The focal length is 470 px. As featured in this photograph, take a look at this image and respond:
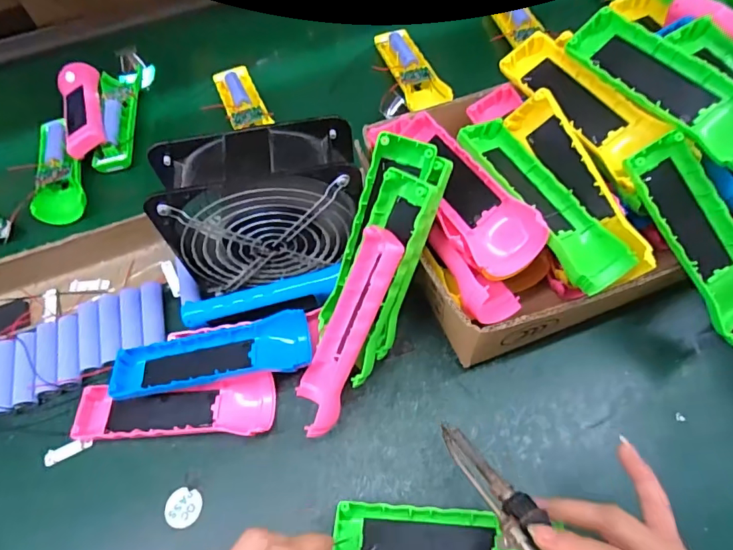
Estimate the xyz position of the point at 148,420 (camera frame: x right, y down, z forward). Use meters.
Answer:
(-0.176, 0.117, 0.382)

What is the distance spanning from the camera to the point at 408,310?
0.422 metres

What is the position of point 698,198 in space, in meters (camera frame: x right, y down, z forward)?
(0.239, -0.055, 0.340)

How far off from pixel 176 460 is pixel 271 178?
235 millimetres

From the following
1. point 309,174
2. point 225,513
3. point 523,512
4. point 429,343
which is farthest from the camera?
point 429,343

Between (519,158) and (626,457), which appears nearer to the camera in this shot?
(626,457)

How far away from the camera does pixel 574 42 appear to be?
0.369m

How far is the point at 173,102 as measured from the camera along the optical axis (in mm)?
661

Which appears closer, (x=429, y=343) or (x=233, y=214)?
(x=233, y=214)

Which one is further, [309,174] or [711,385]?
[711,385]

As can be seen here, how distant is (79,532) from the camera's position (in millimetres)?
352

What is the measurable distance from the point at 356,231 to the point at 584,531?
235 mm

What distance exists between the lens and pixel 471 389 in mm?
386

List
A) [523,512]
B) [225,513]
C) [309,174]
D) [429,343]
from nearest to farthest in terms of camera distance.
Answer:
[523,512], [309,174], [225,513], [429,343]

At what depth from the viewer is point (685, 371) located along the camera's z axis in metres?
0.386

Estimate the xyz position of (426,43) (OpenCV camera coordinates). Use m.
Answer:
(0.091, -0.351, 0.719)

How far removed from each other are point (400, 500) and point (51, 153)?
510 millimetres

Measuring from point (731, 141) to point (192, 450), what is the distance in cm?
45.9

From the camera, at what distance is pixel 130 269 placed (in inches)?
17.95

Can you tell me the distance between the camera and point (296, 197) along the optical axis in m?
0.331

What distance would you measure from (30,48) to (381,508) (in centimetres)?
80.9

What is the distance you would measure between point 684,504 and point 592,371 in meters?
0.107

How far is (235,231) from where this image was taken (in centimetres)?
34.7
